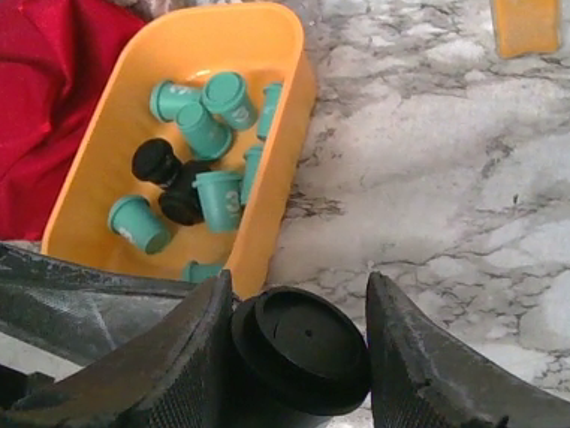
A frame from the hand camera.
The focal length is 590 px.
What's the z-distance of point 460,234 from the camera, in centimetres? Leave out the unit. 37.2
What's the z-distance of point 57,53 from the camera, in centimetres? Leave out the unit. 52.6
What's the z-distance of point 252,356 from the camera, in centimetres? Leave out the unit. 12.2
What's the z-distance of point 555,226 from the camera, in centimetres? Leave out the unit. 35.0
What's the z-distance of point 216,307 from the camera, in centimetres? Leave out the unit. 11.8
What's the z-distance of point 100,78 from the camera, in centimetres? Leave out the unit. 55.4
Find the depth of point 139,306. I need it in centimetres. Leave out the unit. 19.0
